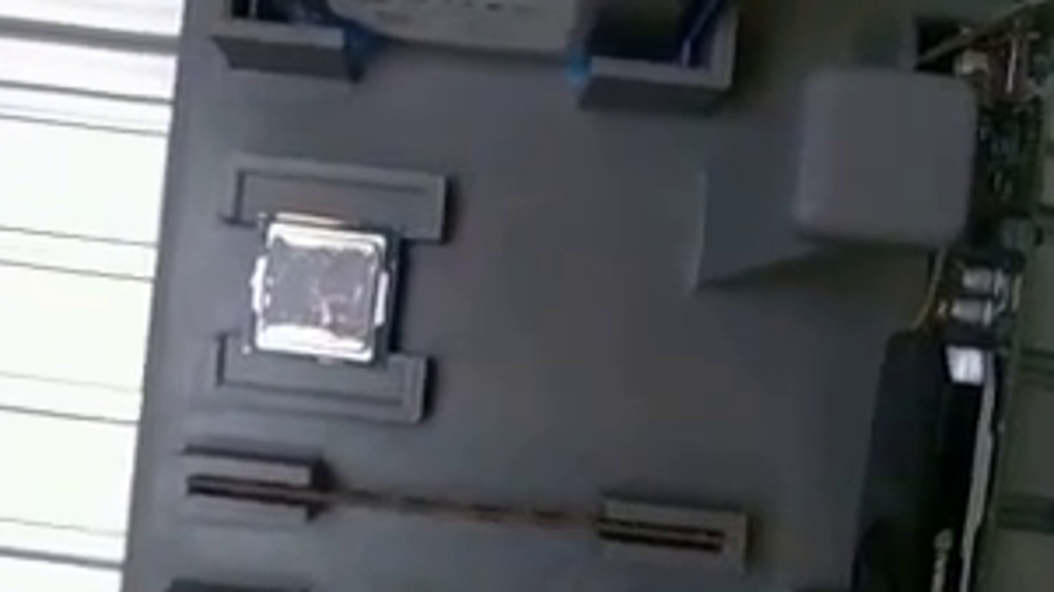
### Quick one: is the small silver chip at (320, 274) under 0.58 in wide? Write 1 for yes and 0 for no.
0

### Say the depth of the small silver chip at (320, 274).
About 13.9 in.

